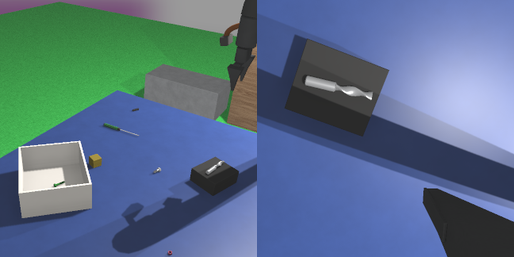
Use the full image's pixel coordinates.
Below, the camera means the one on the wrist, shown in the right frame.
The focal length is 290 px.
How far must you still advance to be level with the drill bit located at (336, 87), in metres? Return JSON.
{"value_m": 0.277}
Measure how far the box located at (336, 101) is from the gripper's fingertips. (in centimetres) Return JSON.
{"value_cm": 28.8}
